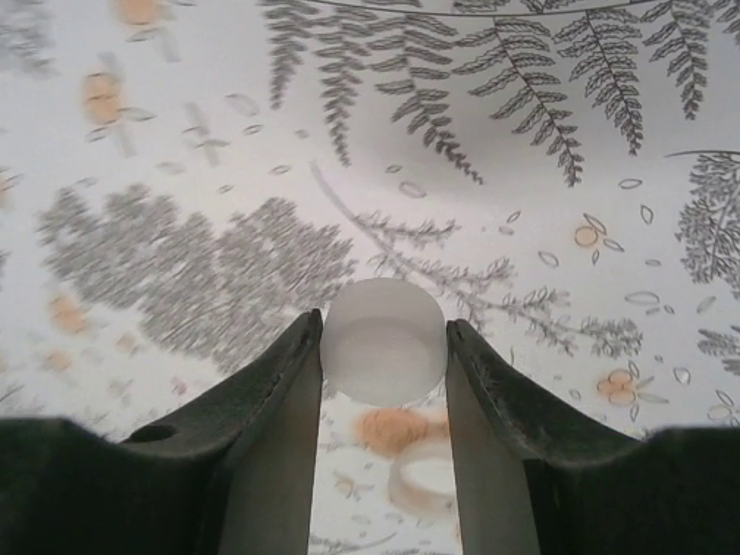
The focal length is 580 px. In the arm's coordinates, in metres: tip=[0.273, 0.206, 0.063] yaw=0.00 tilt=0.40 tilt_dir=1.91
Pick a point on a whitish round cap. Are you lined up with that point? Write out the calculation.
Whitish round cap: at (383, 329)
Where the gripper would land: (385, 327)
Gap right in the picture: about 0.002 m
Gap up in the picture: about 0.007 m
Picture right, in the arm's axes = (cos(yaw), sin(yaw)) = (cos(0.00), sin(0.00)) = (1.000, 0.000)
Picture up, in the arm's axes = (-sin(yaw), cos(yaw)) = (0.000, 1.000)
Move = gap right * picture right + gap up * picture up = 0.002 * (1.000, 0.000) + 0.007 * (0.000, 1.000) = (0.002, 0.007) m
New position = tip + move = (0.273, 0.206) + (0.002, 0.007) = (0.275, 0.213) m
Length of the move = sqrt(0.002^2 + 0.007^2) = 0.007 m
Lined up (within 0.02 m)? 0.007 < 0.02, so yes
